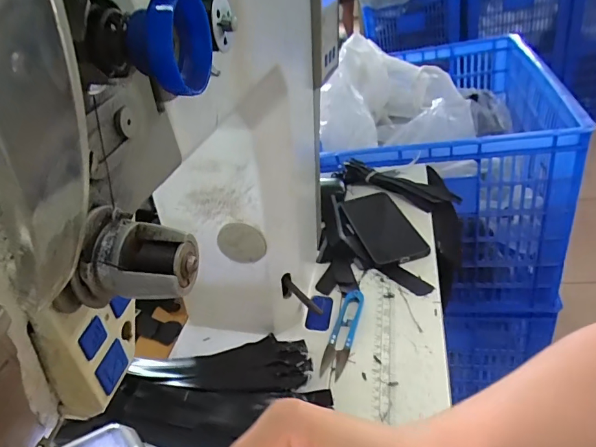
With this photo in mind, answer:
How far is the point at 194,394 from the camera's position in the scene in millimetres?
395

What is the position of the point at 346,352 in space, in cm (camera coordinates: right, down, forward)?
(5.1, 13.6, 44.9)

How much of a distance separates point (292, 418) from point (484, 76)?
1366 mm

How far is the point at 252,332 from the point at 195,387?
0.090 metres

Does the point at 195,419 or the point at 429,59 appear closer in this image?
the point at 195,419

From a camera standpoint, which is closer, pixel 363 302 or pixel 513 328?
pixel 363 302

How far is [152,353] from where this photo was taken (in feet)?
1.546

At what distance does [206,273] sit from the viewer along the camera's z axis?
0.428 meters

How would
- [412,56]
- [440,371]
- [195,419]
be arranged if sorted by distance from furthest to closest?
[412,56]
[440,371]
[195,419]

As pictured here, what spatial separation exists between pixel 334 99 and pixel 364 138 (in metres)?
0.103

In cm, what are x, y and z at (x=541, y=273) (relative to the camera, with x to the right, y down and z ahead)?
(48.0, 9.8, 83.3)

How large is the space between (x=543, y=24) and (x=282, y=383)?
107.54 inches

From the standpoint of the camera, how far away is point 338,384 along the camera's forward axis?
0.418m

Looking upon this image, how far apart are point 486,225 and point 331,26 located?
52.2 cm

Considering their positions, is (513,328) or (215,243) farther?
(513,328)

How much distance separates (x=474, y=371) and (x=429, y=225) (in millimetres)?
623

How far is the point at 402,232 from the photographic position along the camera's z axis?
1.895 ft

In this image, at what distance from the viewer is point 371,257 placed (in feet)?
1.816

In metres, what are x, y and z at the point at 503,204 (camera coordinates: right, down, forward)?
(0.393, -0.037, 0.810)

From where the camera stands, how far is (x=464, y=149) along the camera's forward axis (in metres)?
0.723

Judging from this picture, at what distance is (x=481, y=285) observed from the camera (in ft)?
2.913

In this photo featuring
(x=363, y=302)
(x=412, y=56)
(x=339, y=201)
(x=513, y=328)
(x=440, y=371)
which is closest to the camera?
(x=440, y=371)

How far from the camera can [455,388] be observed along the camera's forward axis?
1.102 m
